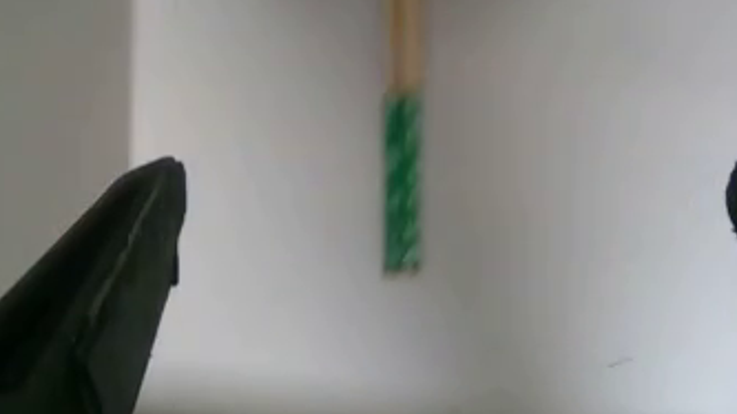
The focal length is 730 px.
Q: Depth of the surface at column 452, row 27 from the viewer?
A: I'd say 26.9 cm.
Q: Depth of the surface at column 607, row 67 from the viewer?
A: I'd say 26.5 cm.
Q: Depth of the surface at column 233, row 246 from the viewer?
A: I'd say 29.8 cm.
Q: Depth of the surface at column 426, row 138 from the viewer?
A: I'd say 27.7 cm.
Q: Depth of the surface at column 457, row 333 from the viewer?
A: I'd say 29.1 cm.
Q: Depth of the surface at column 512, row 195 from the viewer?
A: I'd say 27.8 cm.
